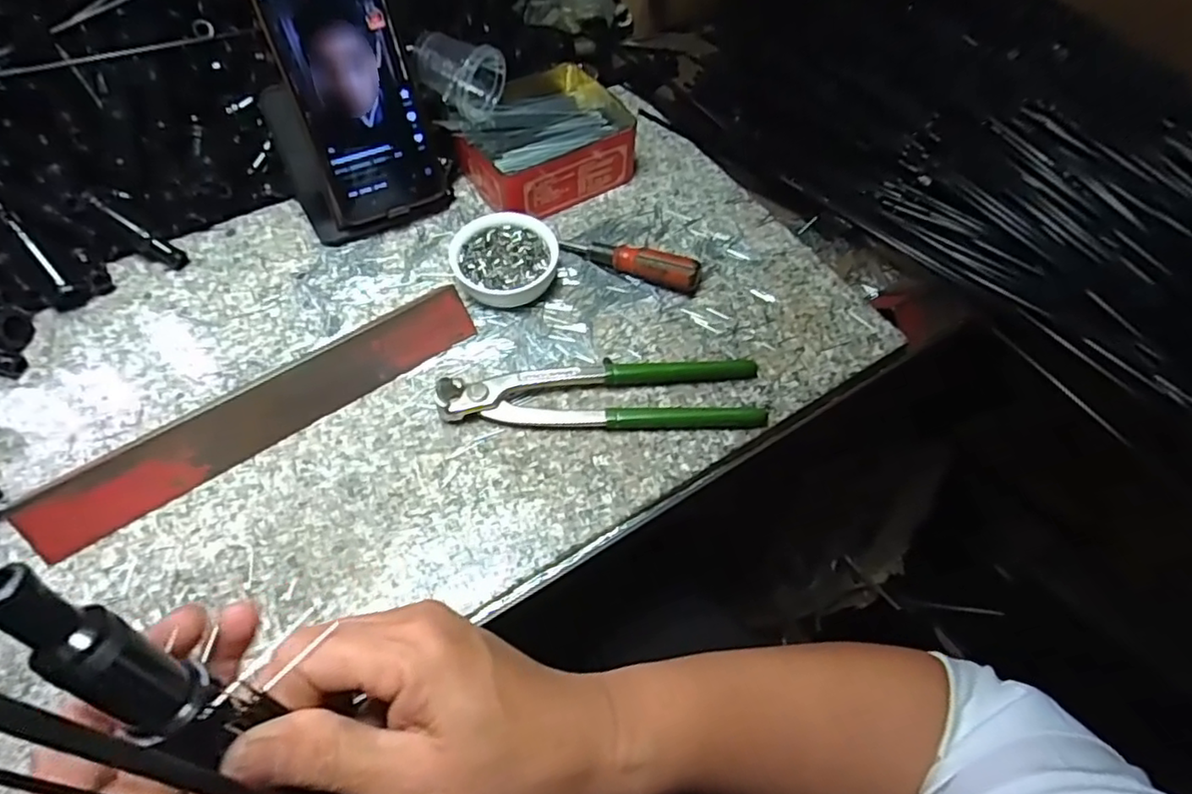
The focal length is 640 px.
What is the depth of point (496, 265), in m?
0.428
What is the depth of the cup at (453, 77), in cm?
46.8
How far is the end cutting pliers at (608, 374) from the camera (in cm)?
39.9
